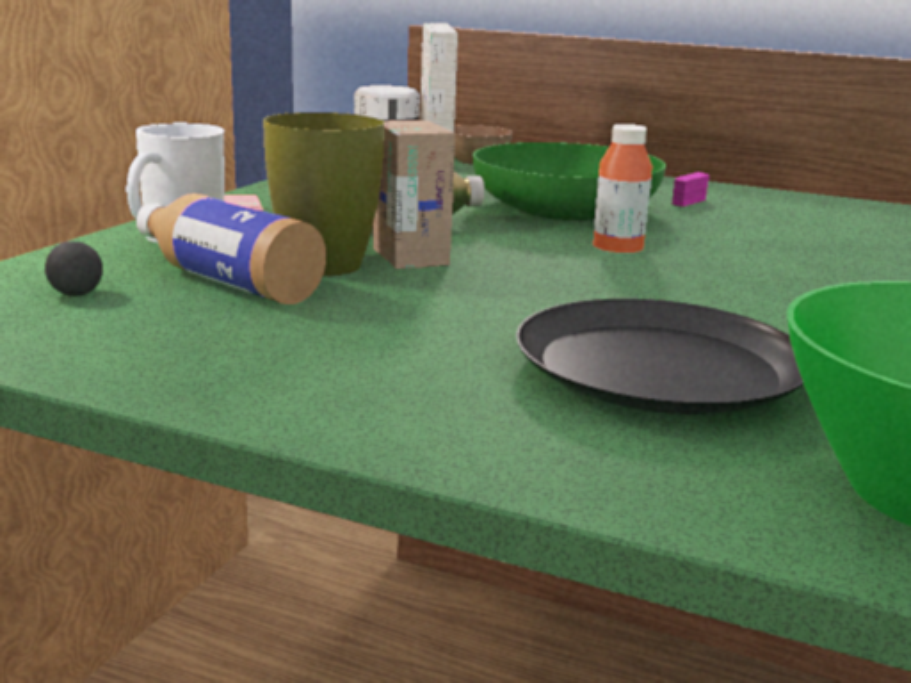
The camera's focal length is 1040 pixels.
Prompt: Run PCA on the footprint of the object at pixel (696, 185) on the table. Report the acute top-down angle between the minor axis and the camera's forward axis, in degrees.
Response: 49

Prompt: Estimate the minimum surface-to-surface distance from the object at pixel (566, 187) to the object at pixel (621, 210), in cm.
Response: 2.3

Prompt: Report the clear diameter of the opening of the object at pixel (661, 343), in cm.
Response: 19.2

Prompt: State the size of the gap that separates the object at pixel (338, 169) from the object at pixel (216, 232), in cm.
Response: 1.4

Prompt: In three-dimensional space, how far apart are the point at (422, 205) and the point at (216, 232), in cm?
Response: 18.3

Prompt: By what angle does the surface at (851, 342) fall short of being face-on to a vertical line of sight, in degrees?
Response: 64

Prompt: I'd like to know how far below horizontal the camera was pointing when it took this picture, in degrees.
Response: 20

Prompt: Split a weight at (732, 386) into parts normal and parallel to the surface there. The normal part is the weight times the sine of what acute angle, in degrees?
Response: 90

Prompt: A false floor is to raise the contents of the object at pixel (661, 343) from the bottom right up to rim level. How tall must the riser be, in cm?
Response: 1.6

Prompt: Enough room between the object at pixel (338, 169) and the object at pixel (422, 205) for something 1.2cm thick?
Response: No

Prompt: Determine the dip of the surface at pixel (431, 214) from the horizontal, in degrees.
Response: 90

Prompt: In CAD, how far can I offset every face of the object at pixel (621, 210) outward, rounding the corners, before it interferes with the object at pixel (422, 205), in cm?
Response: 16.0

